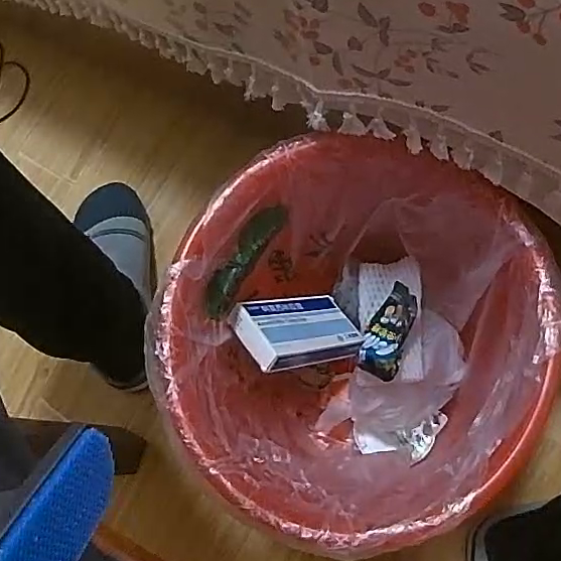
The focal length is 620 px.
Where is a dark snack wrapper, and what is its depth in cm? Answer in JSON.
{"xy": [390, 328], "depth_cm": 60.0}
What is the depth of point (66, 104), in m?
0.871
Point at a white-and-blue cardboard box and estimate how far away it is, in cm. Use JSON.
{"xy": [296, 330], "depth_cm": 57.0}
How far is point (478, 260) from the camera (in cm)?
50.6
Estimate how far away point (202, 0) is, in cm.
40.3
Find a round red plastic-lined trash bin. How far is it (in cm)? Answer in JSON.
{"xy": [516, 446], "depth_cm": 40.7}
